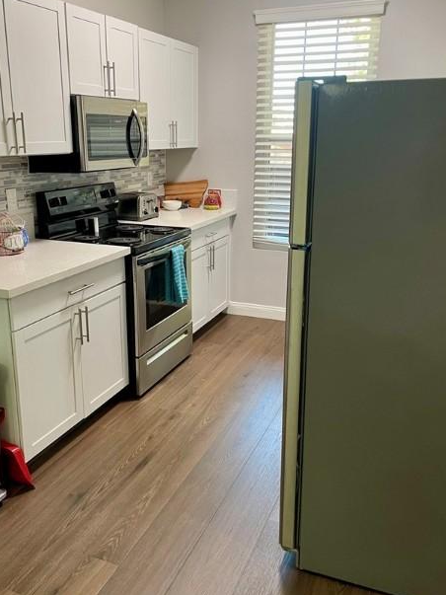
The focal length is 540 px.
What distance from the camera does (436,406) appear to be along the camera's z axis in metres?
1.66

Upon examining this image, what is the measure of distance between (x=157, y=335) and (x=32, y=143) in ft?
4.20

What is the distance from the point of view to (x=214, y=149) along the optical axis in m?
4.38

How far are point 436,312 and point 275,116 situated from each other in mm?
2948

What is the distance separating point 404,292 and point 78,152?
197 centimetres

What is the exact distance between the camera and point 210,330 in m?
4.28

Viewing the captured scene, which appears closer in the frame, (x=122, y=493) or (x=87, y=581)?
(x=87, y=581)

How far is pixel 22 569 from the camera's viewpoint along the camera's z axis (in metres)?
1.91

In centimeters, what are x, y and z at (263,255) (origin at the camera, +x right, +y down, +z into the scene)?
(33, -35, 444)

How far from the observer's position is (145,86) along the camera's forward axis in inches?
138

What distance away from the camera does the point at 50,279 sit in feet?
7.40

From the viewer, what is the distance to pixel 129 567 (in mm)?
1935

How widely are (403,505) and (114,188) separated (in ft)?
8.97

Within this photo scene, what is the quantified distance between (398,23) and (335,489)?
10.5 ft

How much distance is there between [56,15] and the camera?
2612mm

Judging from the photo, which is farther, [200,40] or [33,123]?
[200,40]

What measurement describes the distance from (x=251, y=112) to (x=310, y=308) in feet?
9.48

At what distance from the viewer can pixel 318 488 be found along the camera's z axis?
1867 millimetres

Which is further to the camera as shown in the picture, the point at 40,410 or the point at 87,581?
the point at 40,410

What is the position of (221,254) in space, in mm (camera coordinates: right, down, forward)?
(-13, -343, 4246)

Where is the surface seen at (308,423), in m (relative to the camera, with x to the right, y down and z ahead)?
(0.28, 0.42, 1.82)

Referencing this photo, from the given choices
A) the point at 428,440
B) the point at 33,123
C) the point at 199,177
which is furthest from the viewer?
the point at 199,177

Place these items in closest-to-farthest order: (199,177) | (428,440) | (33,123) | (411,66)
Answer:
(428,440)
(33,123)
(411,66)
(199,177)
